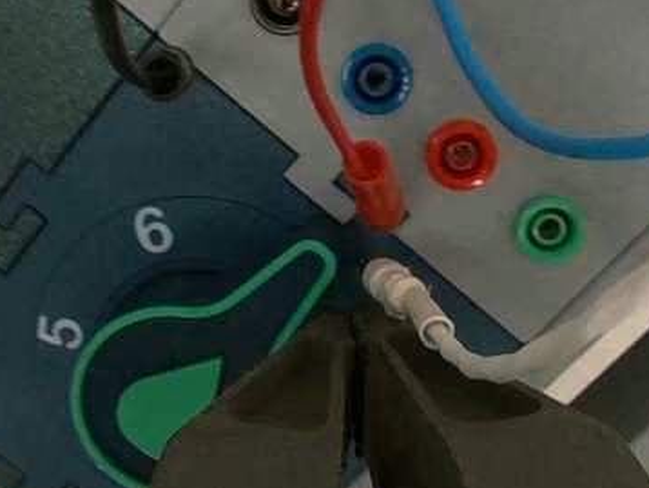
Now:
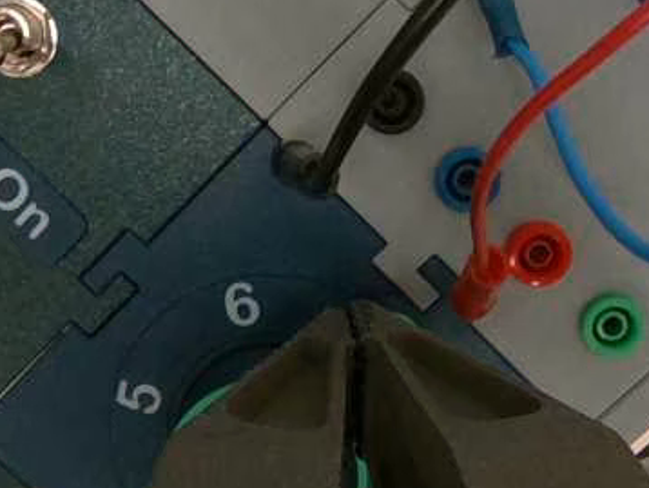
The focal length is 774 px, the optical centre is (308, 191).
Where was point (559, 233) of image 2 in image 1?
[481, 130]
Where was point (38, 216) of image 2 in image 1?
out of view
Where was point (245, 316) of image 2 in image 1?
[158, 242]
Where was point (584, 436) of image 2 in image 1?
on the gripper
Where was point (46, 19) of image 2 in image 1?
out of view
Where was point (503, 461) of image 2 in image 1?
on the gripper
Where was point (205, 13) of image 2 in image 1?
out of view
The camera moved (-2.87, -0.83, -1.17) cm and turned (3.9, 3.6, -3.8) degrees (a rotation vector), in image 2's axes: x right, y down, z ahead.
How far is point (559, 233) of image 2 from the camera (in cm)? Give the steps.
In image 1: (481, 130)
Lens distortion: small
Without the rotation = (481, 130) rotated by (-3.9, -3.6, 3.8) degrees = (432, 193)
Shift in x = 432 − 559 = -127 px
Pixels from centre = 432 − 308 = 124 px
Depth = (focal length × move right − pixels from centre × move ahead) / shift = (774 × (-2.87) − 124 × (-1.17)) / (-127) = (-2221.38 − (-145.08)) / (-127) = -2076.3 / (-127) = 16.3 cm
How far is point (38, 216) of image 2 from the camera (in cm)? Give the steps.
In image 1: out of view, so can't triangulate
Depth ≈ 16.8 cm
